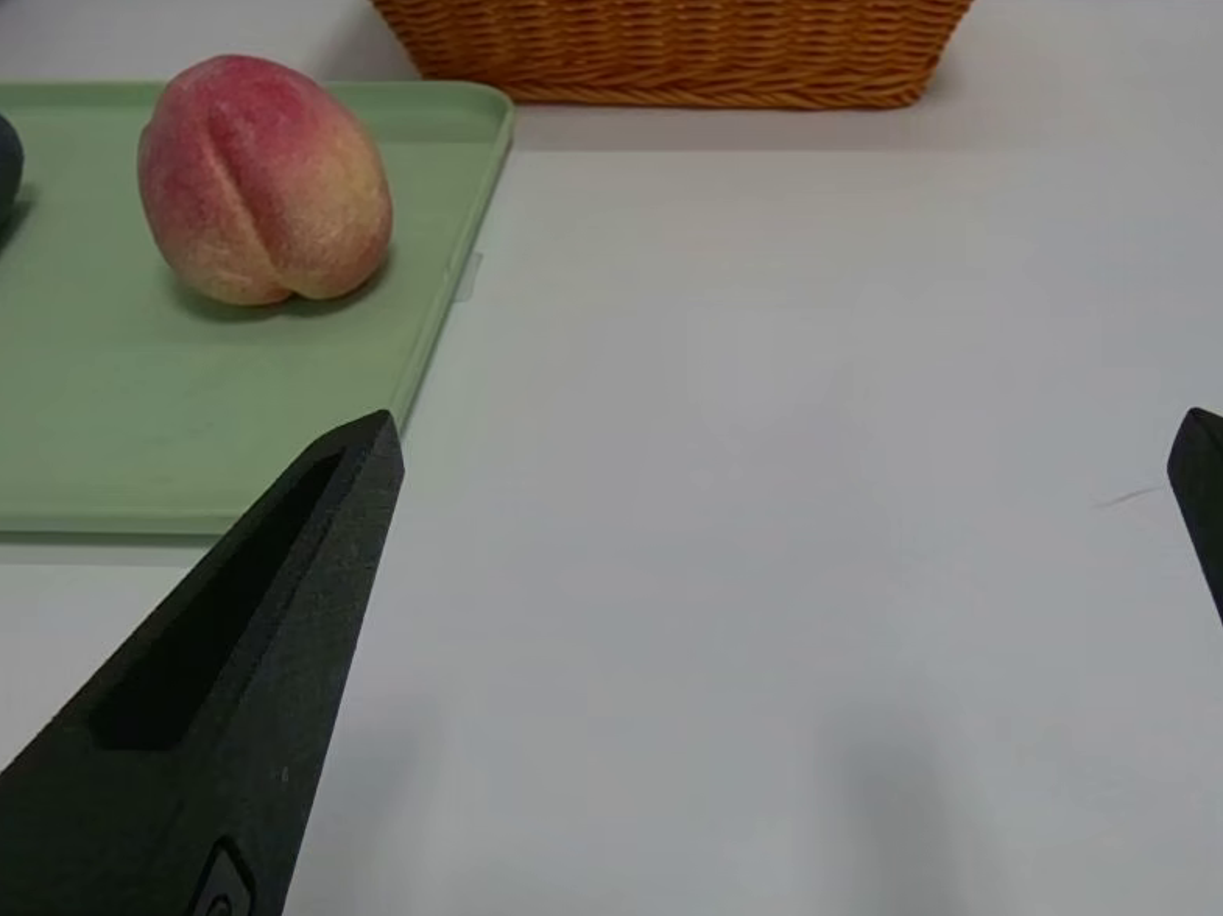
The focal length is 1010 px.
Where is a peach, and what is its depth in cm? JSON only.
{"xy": [260, 165], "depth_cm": 28.6}
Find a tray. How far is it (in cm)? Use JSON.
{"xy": [102, 404], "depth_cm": 29.4}
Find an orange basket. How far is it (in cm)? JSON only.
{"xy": [787, 14], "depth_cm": 41.0}
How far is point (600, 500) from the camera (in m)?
0.268
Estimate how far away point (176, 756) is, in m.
0.071
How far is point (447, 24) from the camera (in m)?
0.426
